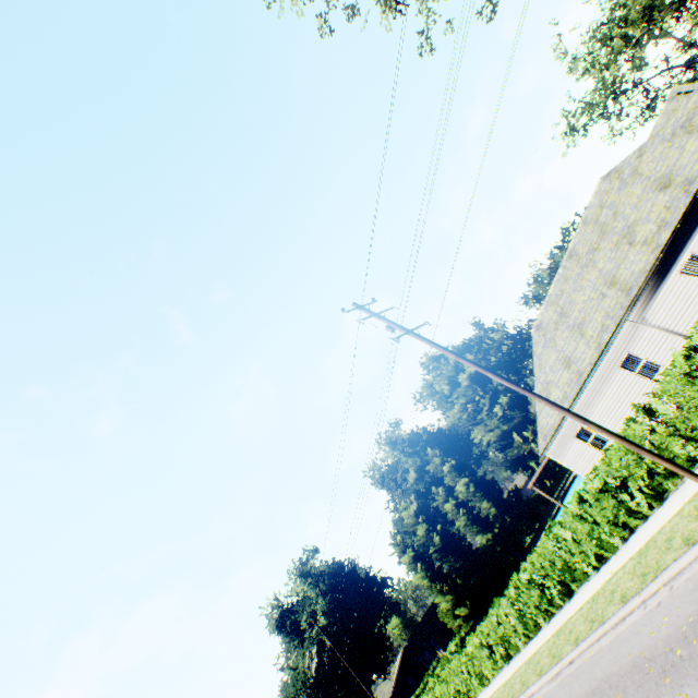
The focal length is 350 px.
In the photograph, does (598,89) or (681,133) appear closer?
(681,133)

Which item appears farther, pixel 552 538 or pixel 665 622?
pixel 552 538

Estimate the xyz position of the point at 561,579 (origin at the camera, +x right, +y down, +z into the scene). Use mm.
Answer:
(8581, 9331, 14117)

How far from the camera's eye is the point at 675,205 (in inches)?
578

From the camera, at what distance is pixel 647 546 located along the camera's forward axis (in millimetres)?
9414

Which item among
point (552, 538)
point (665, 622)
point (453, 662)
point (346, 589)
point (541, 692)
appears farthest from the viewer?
point (346, 589)

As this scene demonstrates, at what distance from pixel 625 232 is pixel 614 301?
343 cm

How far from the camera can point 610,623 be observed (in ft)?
29.5

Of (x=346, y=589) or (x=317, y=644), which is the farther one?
(x=346, y=589)

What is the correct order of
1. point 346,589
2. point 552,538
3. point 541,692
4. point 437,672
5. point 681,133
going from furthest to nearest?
1. point 346,589
2. point 437,672
3. point 681,133
4. point 552,538
5. point 541,692

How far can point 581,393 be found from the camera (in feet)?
62.4

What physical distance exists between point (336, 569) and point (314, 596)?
8.99m

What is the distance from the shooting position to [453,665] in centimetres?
1998

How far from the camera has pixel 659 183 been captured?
15.7 meters

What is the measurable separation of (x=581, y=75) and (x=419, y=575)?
5742cm

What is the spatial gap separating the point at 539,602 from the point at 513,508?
34618 mm

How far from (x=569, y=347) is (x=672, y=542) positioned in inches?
557

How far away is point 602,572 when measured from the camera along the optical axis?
11.7m

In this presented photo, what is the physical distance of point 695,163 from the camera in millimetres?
14055

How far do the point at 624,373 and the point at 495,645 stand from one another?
49.0 feet

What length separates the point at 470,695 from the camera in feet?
68.7

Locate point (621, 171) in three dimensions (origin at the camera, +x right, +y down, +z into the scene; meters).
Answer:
(14.20, -9.25, 18.22)

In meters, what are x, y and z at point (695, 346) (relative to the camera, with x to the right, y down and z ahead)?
(9.08, -0.07, 9.15)
